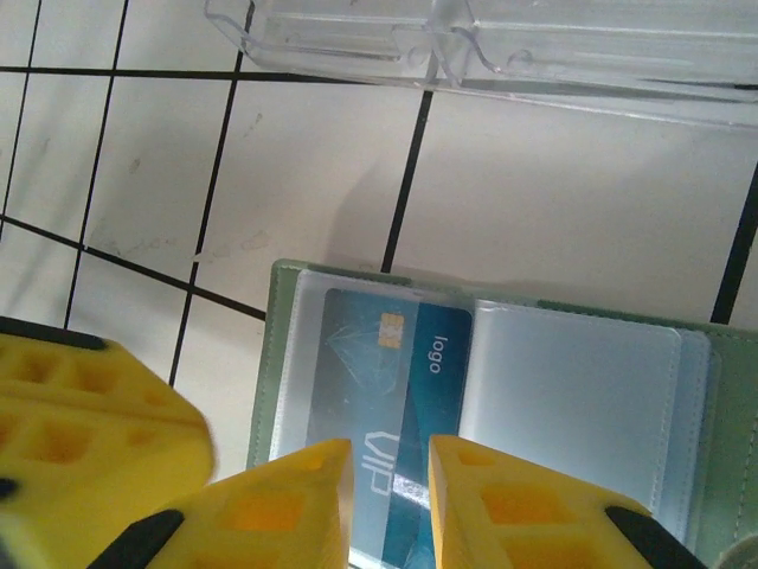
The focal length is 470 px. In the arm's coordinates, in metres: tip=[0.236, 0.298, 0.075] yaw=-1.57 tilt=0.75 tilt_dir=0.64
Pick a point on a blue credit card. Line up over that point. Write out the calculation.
Blue credit card: pixel (393, 355)
Going straight down, the gripper lands at: (475, 421)
Offset right in the picture ≈ -0.027 m
Offset up in the picture ≈ 0.019 m
Picture right, in the arm's axes = (cos(yaw), sin(yaw)) = (cos(-1.57), sin(-1.57)) = (0.001, -1.000)
Picture up, in the arm's axes = (-sin(yaw), cos(yaw)) = (1.000, 0.001)
Move = offset right × picture right + offset up × picture up = -0.027 × (0.001, -1.000) + 0.019 × (1.000, 0.001) = (0.019, 0.027) m
New position = tip + move = (0.236, 0.298) + (0.019, 0.027) = (0.255, 0.325) m
Distance to move = √(0.019² + 0.027²) = 0.033 m
Already lined up (within 0.02 m)? 0.033 ≥ 0.02, so no
